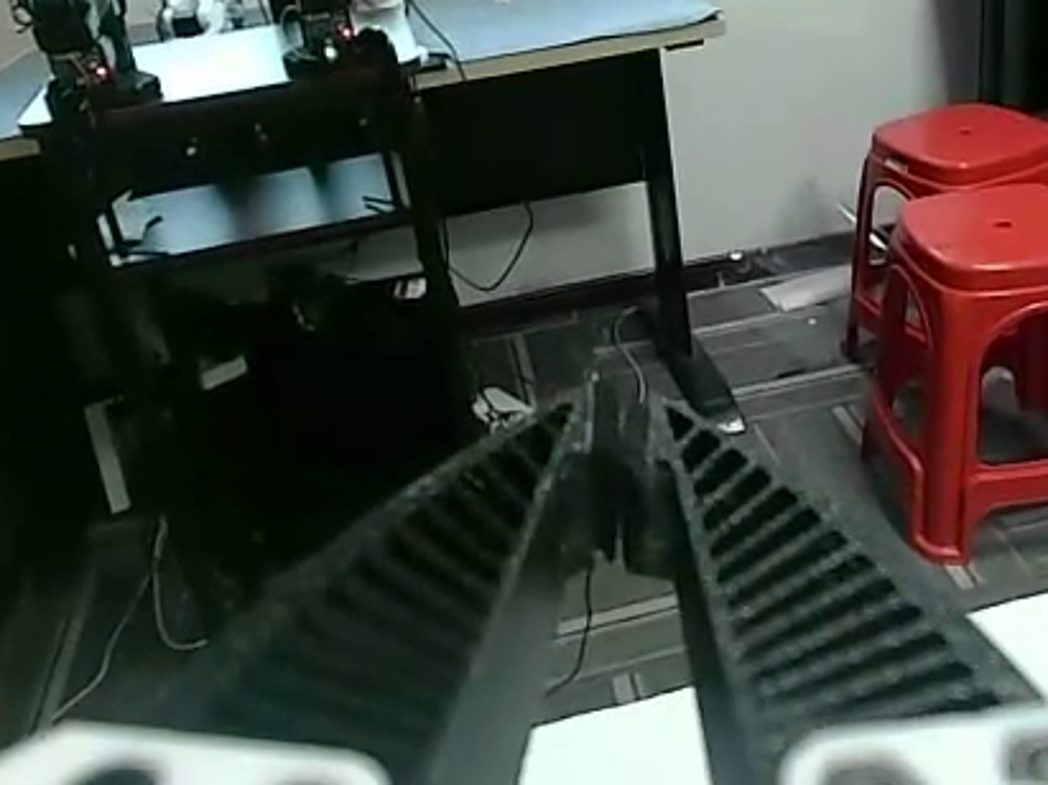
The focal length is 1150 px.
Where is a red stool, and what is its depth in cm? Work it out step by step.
Pixel: (1005, 266)
Edge pixels: (987, 189), (1006, 505)
Apparent span = sqrt((1006 - 987)**2 + (505 - 189)**2) = 317 px
Actual span ~ 46.0 cm
Distance from the camera = focal length * actual span / apparent span = 1150 * 46.0 / 317 = 166.9 cm
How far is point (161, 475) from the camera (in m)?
1.46
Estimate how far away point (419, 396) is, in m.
1.72
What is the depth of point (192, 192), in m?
1.42
